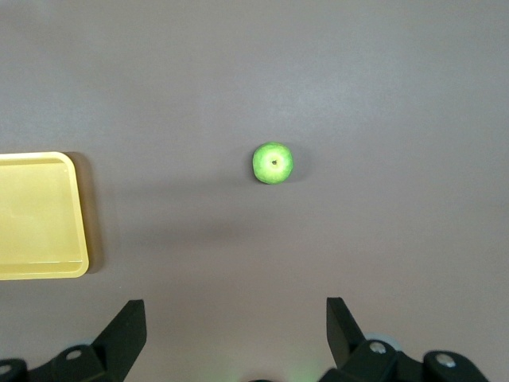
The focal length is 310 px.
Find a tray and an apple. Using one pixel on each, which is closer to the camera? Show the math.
Tray: at (40, 215), depth ~ 64.7 cm
Apple: at (273, 162), depth ~ 54.8 cm
Compare the depths: 54.8 < 64.7
Closer: apple
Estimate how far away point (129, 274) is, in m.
0.672
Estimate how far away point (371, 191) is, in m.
0.618
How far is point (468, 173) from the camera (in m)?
0.603
